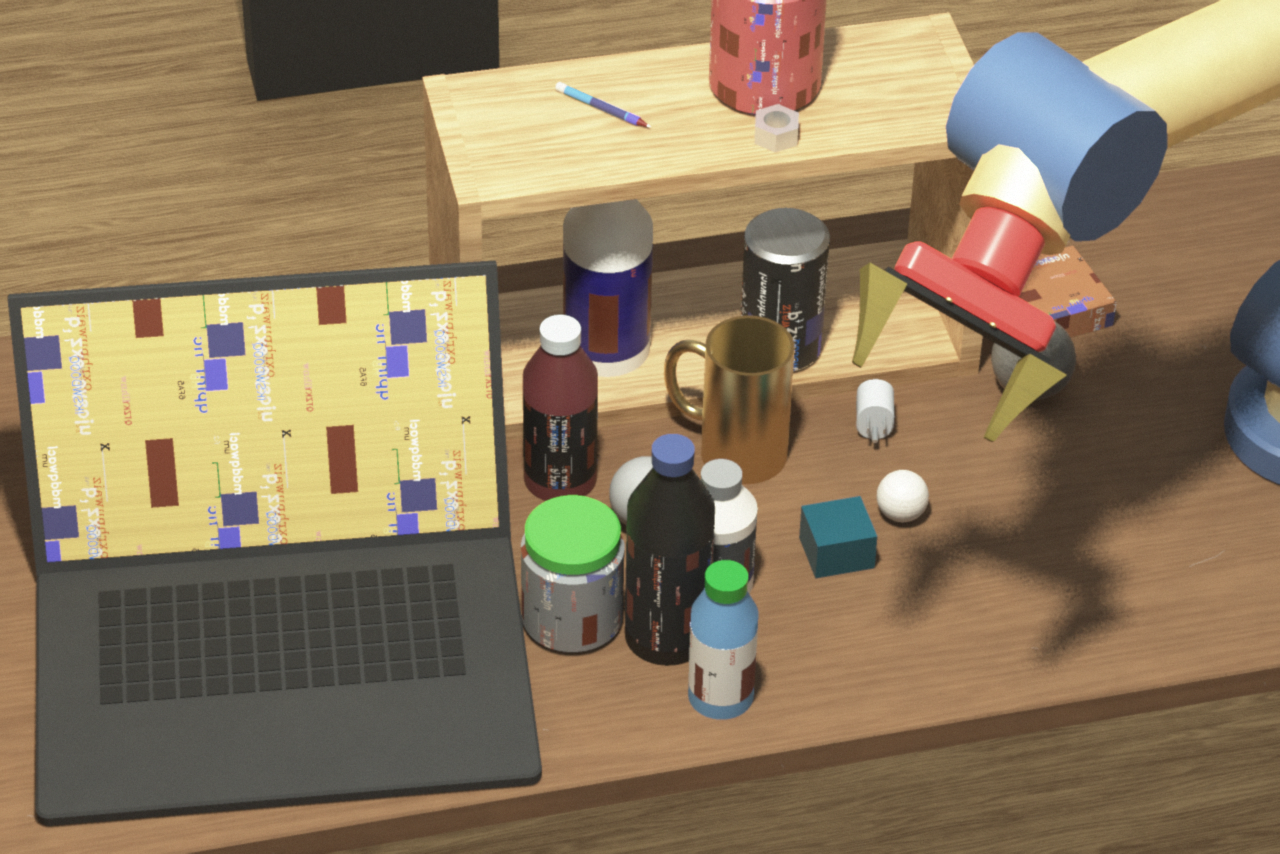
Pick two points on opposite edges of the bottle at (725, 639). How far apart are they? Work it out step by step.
Real size ≈ 4.7 cm
Endpoints: (690, 638), (756, 641)
Size in the image = √((756 − 690)² + (641 − 638)²) = 66 px
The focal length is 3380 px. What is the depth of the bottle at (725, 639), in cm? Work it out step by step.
Distance from the camera = focal length × real size ÷ size in the image = 3380 × 4.7 ÷ 66 = 240.7 cm
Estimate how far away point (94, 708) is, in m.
2.419
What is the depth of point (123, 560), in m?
2.518
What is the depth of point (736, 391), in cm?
254.4
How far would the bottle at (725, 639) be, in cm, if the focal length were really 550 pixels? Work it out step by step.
Distance from the camera = focal length × real size ÷ size in the image = 550 × 4.7 ÷ 66 = 39.2 cm
